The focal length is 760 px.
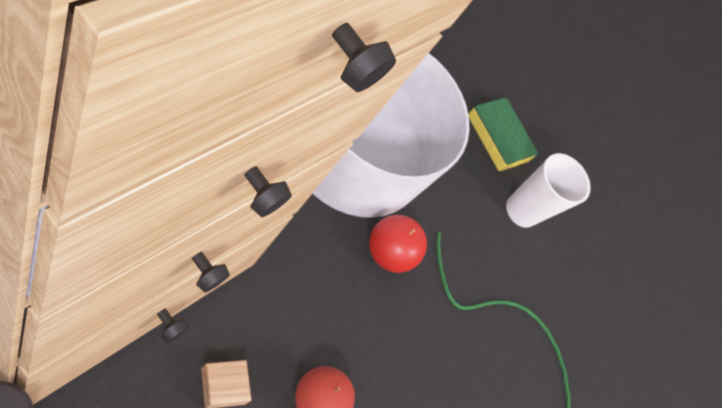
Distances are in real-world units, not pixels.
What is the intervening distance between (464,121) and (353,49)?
1.965ft

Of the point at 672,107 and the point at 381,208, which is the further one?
the point at 672,107

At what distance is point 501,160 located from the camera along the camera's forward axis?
106.5 centimetres

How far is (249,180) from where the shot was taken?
47.6 cm

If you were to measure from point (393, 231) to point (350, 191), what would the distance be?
0.07 metres

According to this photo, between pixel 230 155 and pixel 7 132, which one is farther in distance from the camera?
pixel 230 155

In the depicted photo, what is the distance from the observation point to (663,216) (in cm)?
117.8

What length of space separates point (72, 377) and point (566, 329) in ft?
2.01

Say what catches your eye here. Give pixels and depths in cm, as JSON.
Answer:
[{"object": "cup", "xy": [541, 196], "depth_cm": 98.0}, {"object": "sponge", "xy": [502, 133], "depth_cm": 107.6}, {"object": "block", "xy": [225, 384], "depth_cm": 77.1}]

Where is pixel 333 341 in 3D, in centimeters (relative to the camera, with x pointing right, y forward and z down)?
(-3.2, 86.5, 15.5)

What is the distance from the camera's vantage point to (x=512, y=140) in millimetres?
1078

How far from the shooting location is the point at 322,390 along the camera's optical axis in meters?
0.78

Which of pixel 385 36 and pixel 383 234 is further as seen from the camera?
pixel 383 234

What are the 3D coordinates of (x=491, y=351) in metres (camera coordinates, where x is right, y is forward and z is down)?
(0.162, 0.946, 0.183)

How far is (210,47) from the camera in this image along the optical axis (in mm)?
282

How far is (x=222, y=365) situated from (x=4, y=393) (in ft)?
0.76

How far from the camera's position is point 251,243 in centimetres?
72.4

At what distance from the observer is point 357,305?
897 mm
